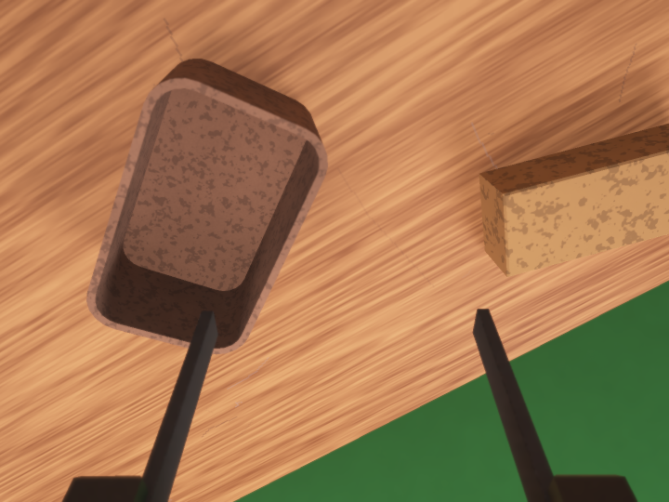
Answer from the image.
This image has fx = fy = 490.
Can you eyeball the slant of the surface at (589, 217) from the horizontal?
0°.

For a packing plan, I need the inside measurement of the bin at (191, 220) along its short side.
5.0 centimetres.

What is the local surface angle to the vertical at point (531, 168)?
0°.

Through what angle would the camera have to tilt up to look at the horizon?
60°.

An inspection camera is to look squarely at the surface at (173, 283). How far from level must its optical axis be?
0°.

